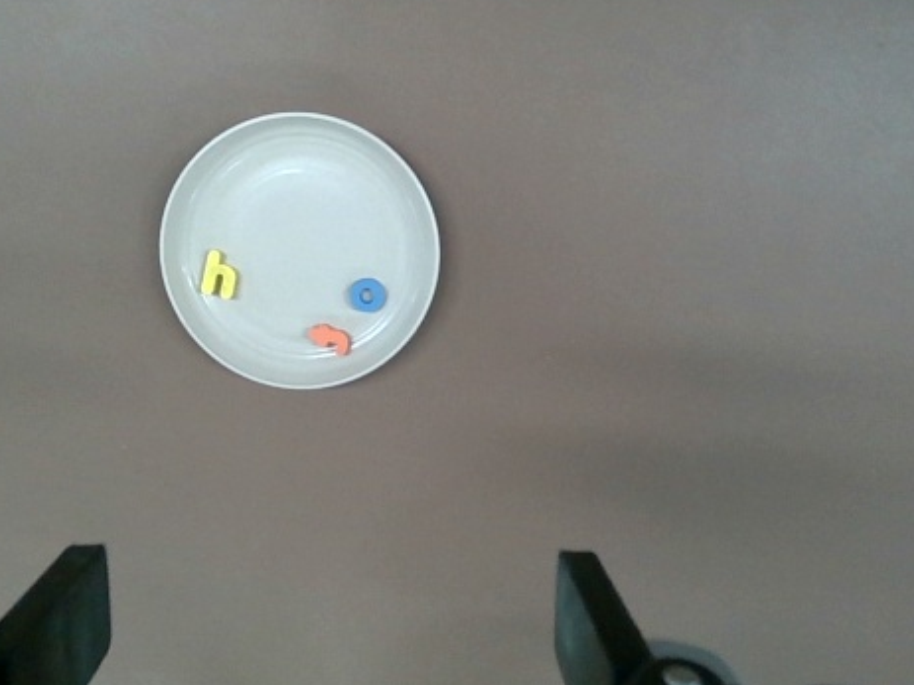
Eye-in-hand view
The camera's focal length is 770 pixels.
Query: Does the plate at <299, 226> measure wider than 10 centimetres across? Answer yes or no.
Result: Yes
Query: What is the depth value of the plate at <299, 226>, in cm? Use a full sentence.
Result: Seen from the camera, the plate at <299, 226> lies at a depth of 55.8 centimetres.
